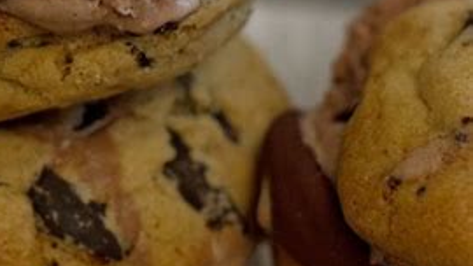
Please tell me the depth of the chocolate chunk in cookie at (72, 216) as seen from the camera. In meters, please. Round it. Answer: Roughly 0.29 m
